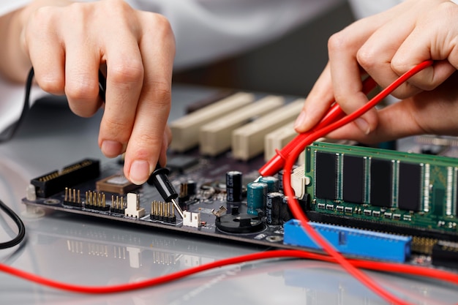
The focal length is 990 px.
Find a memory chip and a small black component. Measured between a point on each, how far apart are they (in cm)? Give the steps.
Memory chip: at (381, 182), depth ≈ 45.6 cm
Small black component: at (66, 177), depth ≈ 53.6 cm
Gap across the image ≈ 15.8 cm
Depth gap = 53.6 − 45.6 = 8.0 cm
Distance = √(gap across the image² + depth gap²) = √(15.8² + 8.0²) = 17.7 cm
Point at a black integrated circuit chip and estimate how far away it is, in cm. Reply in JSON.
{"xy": [410, 186], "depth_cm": 44.9}
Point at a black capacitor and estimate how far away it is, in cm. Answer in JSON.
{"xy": [273, 208], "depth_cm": 47.5}
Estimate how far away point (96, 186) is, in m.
0.535
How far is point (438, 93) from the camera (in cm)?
53.8
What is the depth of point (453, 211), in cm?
44.3
